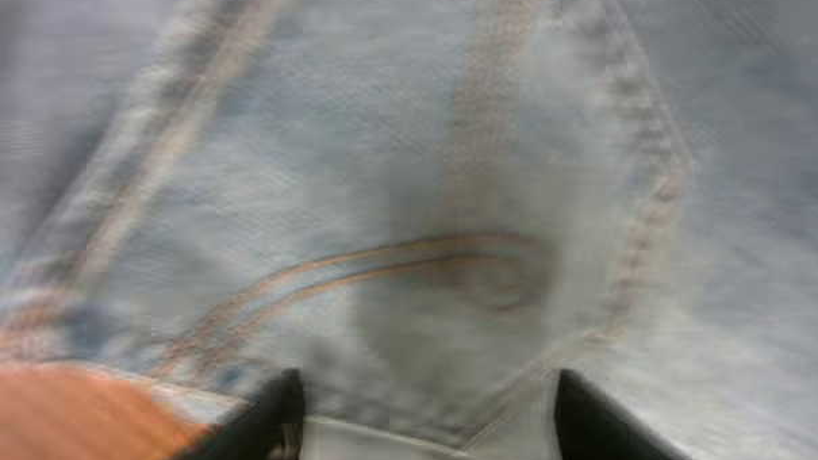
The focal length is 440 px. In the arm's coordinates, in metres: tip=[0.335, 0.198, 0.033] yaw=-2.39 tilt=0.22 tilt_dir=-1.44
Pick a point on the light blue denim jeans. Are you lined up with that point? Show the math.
Light blue denim jeans: pixel (446, 194)
Where the gripper would land: (412, 302)
Gap right in the image ≈ 0.012 m
Gap up in the image ≈ 0.034 m
Image right, in the arm's axes = (cos(yaw), sin(yaw)) = (cos(-2.39), sin(-2.39)) = (-0.731, -0.683)
Image up, in the arm's axes = (-sin(yaw), cos(yaw)) = (0.683, -0.731)
Move = gap right × image right + gap up × image up = 0.012 × (-0.731, -0.683) + 0.034 × (0.683, -0.731) = (0.014, -0.033) m
Goal = tip + move = (0.335, 0.198) + (0.014, -0.033) = (0.349, 0.165) m
Distance to move = √(0.014² + (-0.033)²) = 0.036 m
Lined up (within 0.02 m)? 0.036 ≥ 0.02, so no
